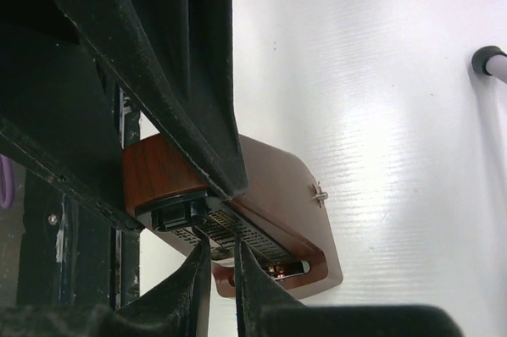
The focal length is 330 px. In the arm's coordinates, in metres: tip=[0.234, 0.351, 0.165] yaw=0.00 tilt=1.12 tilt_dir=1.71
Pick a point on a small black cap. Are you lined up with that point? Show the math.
Small black cap: pixel (481, 57)
Where the gripper would land, going straight down: (227, 249)
Error right in the picture ≈ 0.171 m
Error up in the picture ≈ 0.156 m
Picture right, in the arm's axes = (cos(yaw), sin(yaw)) = (cos(0.00), sin(0.00)) = (1.000, 0.000)
Picture up, in the arm's axes = (-sin(yaw), cos(yaw)) = (0.000, 1.000)
Move = error right * picture right + error up * picture up = 0.171 * (1.000, 0.000) + 0.156 * (0.000, 1.000) = (0.171, 0.156) m
Goal = tip + move = (0.234, 0.351) + (0.171, 0.156) = (0.405, 0.507) m
Distance to move = sqrt(0.171^2 + 0.156^2) = 0.231 m
Lined up (within 0.02 m)? 0.231 >= 0.02, so no
